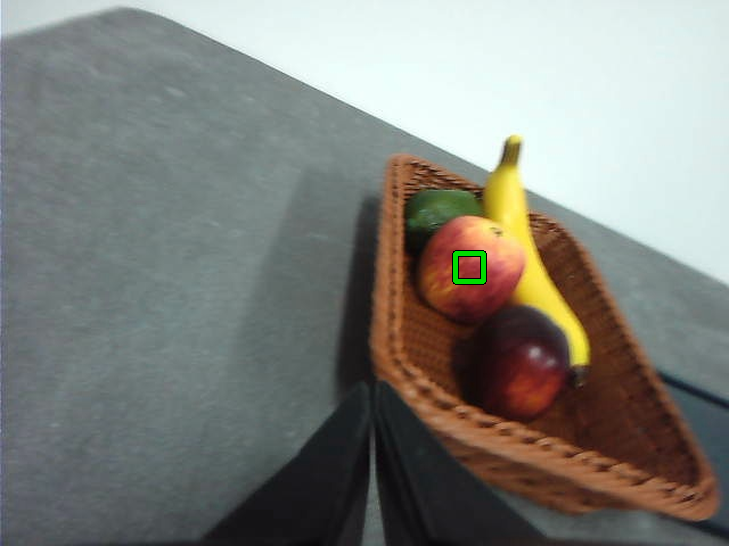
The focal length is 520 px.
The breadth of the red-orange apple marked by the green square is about 7 cm.
